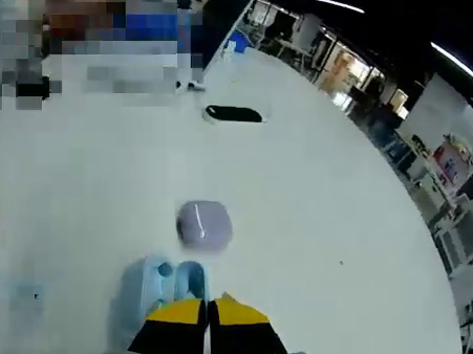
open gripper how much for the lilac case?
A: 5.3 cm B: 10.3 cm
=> A
